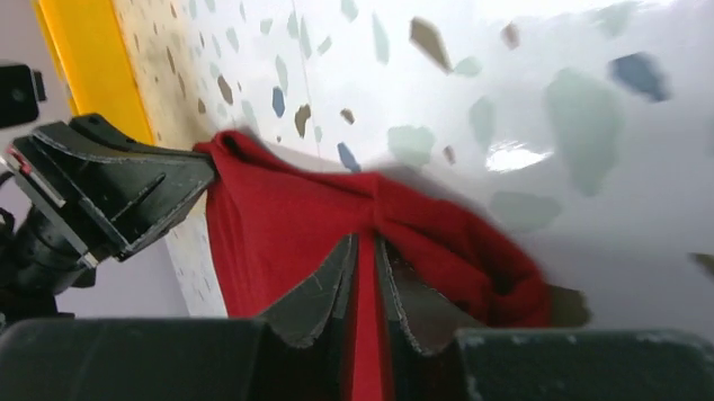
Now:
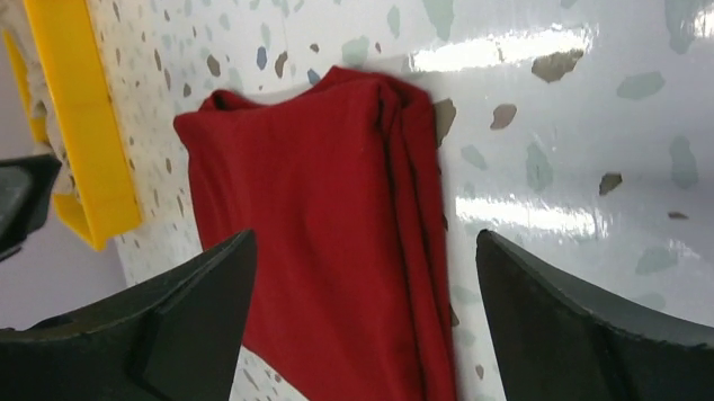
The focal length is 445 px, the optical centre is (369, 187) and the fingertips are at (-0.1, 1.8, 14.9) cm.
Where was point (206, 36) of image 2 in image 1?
[215, 50]
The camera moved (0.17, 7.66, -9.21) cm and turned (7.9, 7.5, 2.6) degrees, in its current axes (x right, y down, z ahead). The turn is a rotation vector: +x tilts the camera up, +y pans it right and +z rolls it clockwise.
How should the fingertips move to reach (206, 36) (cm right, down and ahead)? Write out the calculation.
In image 1: (215, 50)
Lens distortion: small
Corrected for the turn = (215, 50) rotated by (-7.9, -7.5, -2.6) degrees = (148, 118)
Shift in y = 118 - 36 = 82 px
Pixels from centre = 118 - 187 = -69 px
Depth = (focal length * move down - pixels from centre * move ahead) / shift = (445 * 7.66 - (-69) * (-9.21)) / 82 = (3408.7 - 635.49) / 82 = 2773.21 / 82 = 33.8 cm
Right of the camera = (x - centre x) * depth / focal length = (206 - 369) * 33.8 / 445 = -12.4 cm
Down from the camera = (y - centre y) * depth / focal length = (36 - 187) * 33.8 / 445 = -11.5 cm
Offset = (right, down, depth) - fingertips = (-12.4, -11.5, 33.8) - (-0.1, 1.8, 14.9) = (-12.3, -13.3, 18.9) cm
Between the fingers? no
